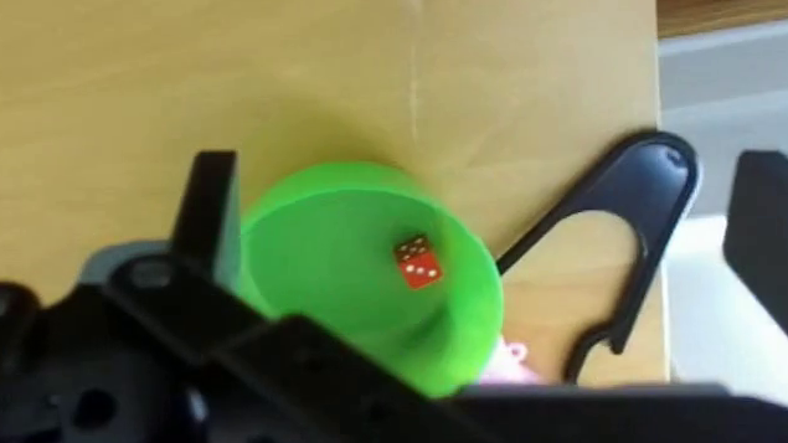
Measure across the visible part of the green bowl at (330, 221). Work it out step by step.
Real size ~ 10.9 cm
Edges: (257, 204), (501, 326)
Size in the image = sqrt((501 - 257)**2 + (326 - 204)**2) = 273 px
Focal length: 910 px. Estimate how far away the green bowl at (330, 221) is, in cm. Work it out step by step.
Distance from the camera = focal length * real size / size in the image = 910 * 10.9 / 273 = 36.3 cm
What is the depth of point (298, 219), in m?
0.387
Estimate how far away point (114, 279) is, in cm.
11.4
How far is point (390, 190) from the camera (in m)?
0.350
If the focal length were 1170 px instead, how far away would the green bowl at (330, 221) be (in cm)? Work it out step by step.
Distance from the camera = focal length * real size / size in the image = 1170 * 10.9 / 273 = 46.7 cm
